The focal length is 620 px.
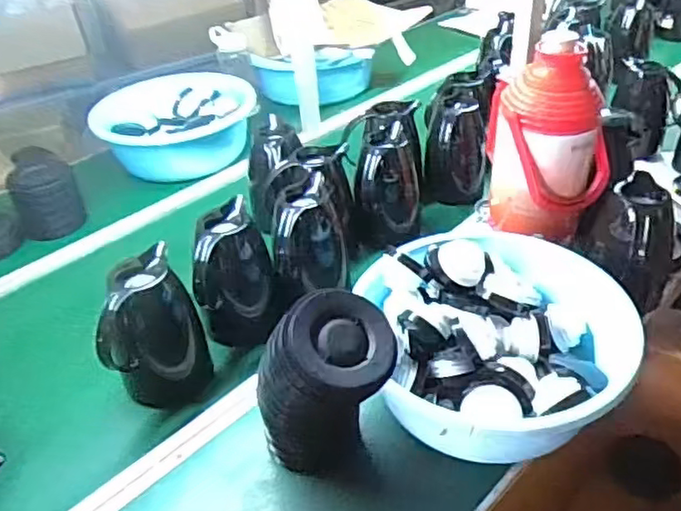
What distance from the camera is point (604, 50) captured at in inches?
58.51

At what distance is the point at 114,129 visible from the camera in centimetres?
152.7

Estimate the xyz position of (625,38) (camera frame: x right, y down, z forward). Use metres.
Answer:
(0.777, -0.591, 1.675)

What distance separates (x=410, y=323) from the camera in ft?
2.684

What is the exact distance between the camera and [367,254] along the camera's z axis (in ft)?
3.873

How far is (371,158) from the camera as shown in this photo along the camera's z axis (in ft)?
3.507

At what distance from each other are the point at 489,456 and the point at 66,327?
0.809 meters

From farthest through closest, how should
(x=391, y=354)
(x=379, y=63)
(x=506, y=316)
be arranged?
1. (x=379, y=63)
2. (x=506, y=316)
3. (x=391, y=354)

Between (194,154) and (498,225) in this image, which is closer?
(498,225)

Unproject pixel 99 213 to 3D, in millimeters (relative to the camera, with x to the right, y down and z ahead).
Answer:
(-553, -96, 1451)

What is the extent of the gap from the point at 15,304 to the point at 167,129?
0.585m

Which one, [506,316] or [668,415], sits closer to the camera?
[506,316]

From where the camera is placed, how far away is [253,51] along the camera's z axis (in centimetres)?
170.4

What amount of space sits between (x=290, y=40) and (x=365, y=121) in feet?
1.829

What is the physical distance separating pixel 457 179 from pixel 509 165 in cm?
23.7

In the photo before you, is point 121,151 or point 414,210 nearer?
point 414,210

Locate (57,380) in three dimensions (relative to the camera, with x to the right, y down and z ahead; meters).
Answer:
(-0.500, 0.221, 1.116)

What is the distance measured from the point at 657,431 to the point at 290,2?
1281 millimetres

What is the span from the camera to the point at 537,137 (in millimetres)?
926

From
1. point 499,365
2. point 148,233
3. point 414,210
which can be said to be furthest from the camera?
point 148,233

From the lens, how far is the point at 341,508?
0.782 metres

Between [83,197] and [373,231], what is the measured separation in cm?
68.2

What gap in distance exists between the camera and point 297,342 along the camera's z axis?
2.071ft
